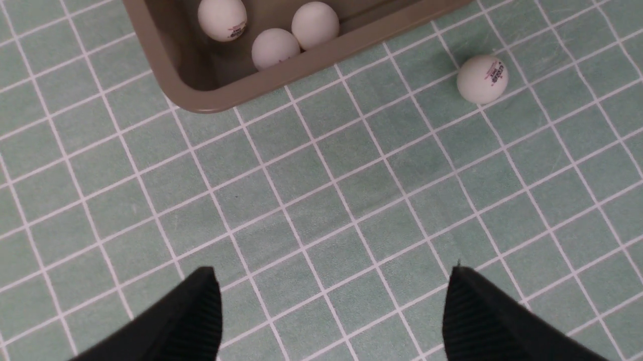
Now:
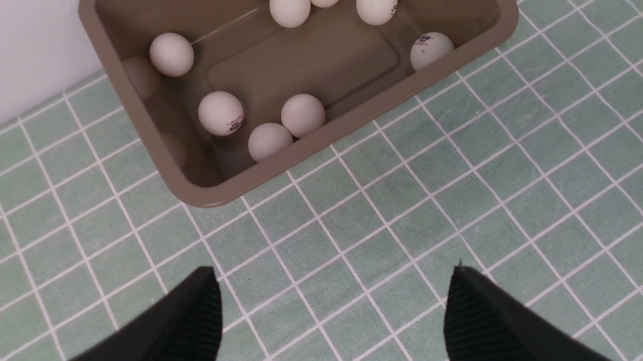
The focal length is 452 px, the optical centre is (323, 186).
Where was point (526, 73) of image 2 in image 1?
[551, 14]
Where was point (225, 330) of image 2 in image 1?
[207, 244]
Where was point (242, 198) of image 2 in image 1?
[236, 112]
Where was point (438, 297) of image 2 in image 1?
[425, 234]
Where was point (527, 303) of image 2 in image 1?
[512, 249]
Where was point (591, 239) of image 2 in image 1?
[585, 193]
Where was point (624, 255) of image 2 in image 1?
[614, 213]
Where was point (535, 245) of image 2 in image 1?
[530, 193]
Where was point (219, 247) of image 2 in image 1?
[208, 160]
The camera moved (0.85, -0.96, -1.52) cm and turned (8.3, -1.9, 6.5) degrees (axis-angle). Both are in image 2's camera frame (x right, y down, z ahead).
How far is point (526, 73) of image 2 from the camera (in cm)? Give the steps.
Match in image 1: (551, 14)
Lens distortion: small
Corrected for the turn = (551, 14) rotated by (-8.3, 1.9, -6.5) degrees = (542, 59)
Shift in x = 542 − 526 = 16 px
Pixels from centre = 542 − 323 = 219 px
Depth = (focal length × move right − pixels from centre × move ahead) / shift = (452 × 0.85 − 219 × (-1.52)) / 16 = (384.2 − (-332.88)) / 16 = 717.08 / 16 = 44.8 cm
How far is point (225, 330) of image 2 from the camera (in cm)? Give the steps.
Match in image 1: (207, 244)
Lens distortion: small
Corrected for the turn = (207, 244) rotated by (-8.3, 1.9, -6.5) degrees = (231, 324)
Shift in x = 231 − 225 = 6 px, too small to triangulate
Depth ≈ 38.0 cm
